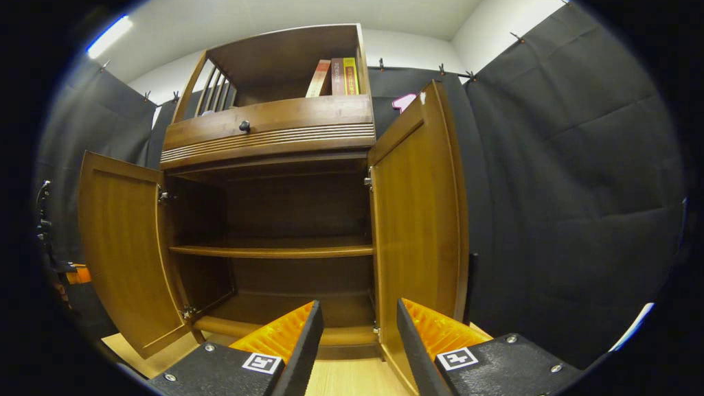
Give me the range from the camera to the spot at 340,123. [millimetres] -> around 454 millimetres
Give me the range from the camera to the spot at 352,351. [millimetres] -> around 549 millimetres
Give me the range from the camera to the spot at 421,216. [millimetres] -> around 235 millimetres
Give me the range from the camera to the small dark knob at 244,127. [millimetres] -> around 421 millimetres
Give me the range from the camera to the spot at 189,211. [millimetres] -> around 543 millimetres
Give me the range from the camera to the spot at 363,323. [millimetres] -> around 549 millimetres
